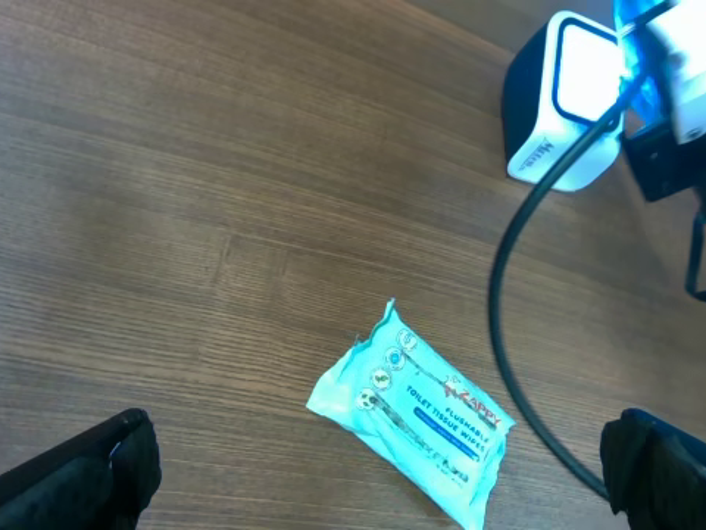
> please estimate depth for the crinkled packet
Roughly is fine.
Estimated at 28cm.
